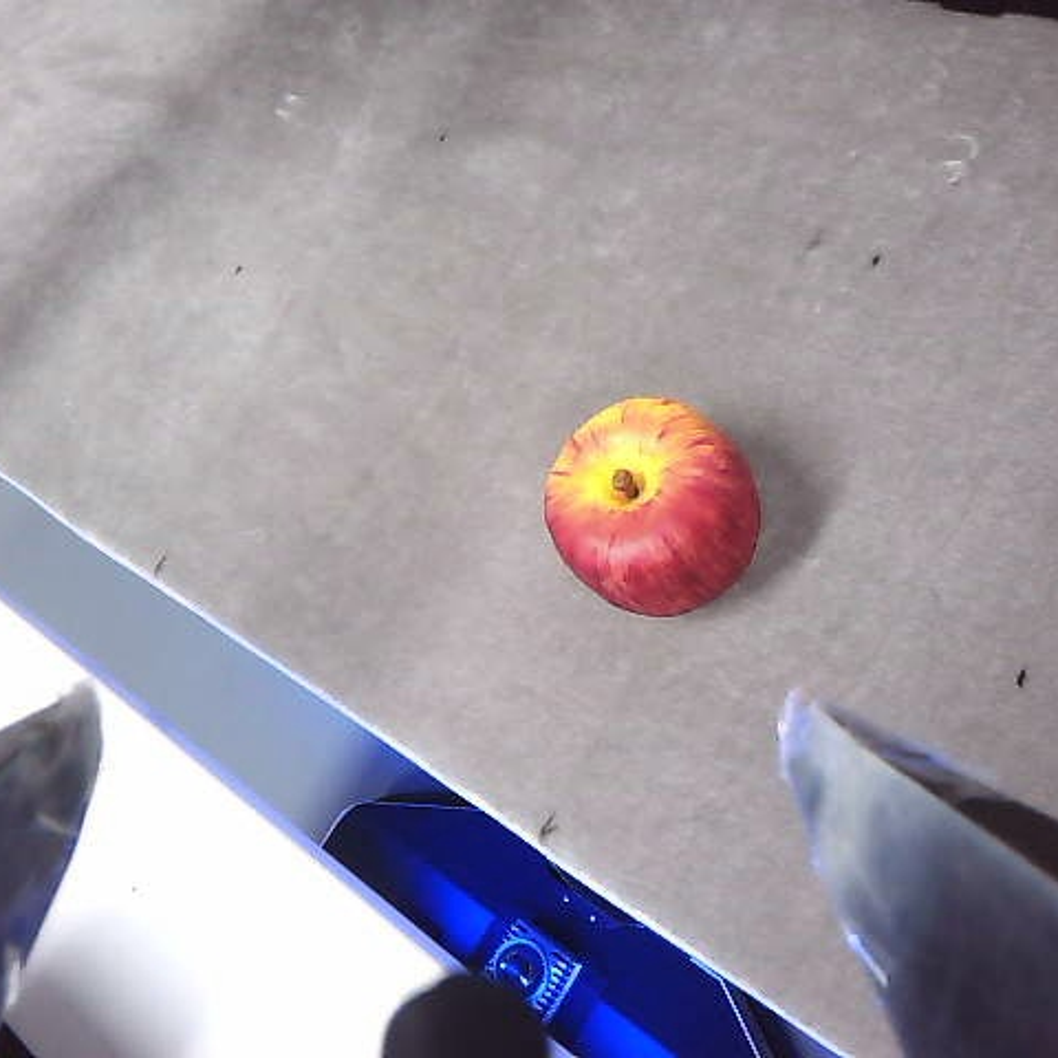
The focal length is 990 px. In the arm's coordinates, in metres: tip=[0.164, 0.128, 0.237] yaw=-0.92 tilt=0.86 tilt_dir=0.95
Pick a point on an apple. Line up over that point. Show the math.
Apple: pixel (649, 486)
Going straight down, the gripper lands at: (671, 885)
Gap right in the picture ≈ 0.012 m (measured in the arm's xy plane; from this camera angle, the point appears left of the landing spot)
Gap up in the picture ≈ 0.115 m
Picture right, in the arm's axes = (cos(yaw), sin(yaw)) = (cos(-0.92), sin(-0.92)) = (0.606, -0.796)
Picture up, in the arm's axes = (-sin(yaw), cos(yaw)) = (0.796, 0.606)
Move = gap right × picture right + gap up × picture up = 0.012 × (0.606, -0.796) + 0.115 × (0.796, 0.606) = (0.099, 0.060) m
New position = tip + move = (0.164, 0.128) + (0.099, 0.060) = (0.263, 0.188) m
Distance to move = √(0.099² + 0.060²) = 0.116 m
Lined up before moving (within 0.02 m)? 0.116 ≥ 0.02, so no
